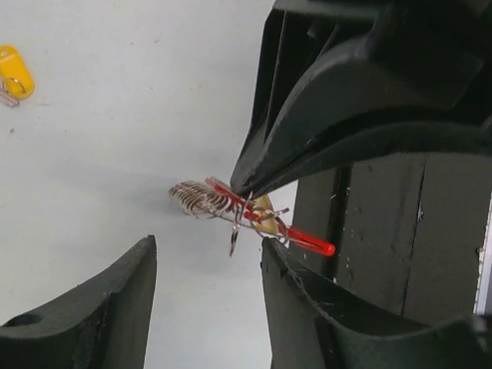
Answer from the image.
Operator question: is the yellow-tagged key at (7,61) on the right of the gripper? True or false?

false

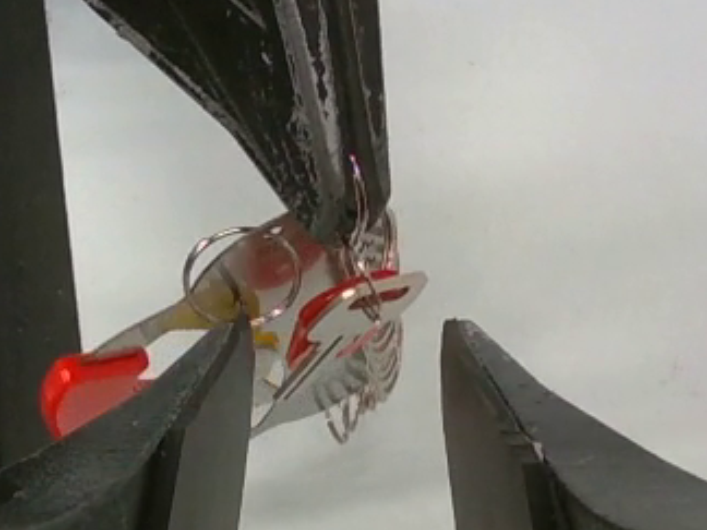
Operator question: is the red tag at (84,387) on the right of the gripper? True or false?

false

